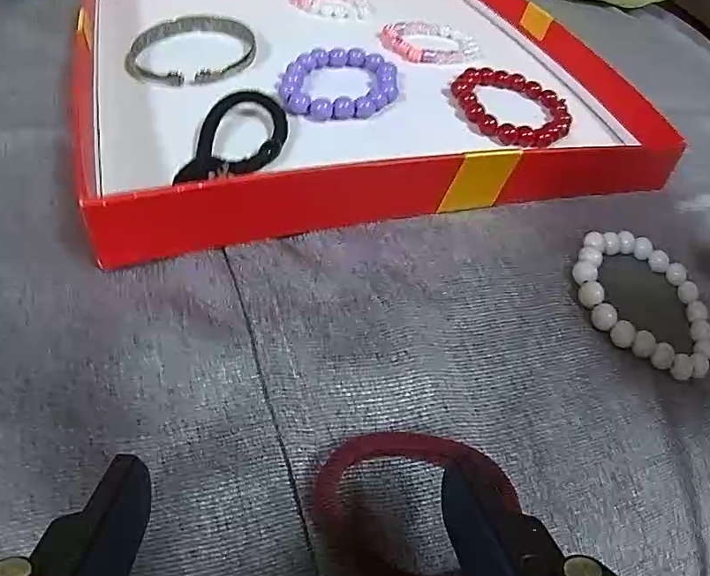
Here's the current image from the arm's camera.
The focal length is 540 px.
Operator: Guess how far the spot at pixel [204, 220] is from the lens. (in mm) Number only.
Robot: 163
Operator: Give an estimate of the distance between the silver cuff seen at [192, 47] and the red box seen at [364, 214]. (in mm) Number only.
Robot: 146
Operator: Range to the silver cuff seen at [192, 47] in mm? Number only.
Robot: 252
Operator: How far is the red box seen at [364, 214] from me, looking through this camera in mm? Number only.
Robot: 188
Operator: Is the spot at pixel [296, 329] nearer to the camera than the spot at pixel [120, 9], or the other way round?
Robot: spot at pixel [296, 329]
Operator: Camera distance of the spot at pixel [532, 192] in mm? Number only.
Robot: 212
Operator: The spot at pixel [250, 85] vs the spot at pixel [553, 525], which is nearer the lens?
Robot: spot at pixel [553, 525]
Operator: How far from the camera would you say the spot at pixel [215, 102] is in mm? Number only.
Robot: 222
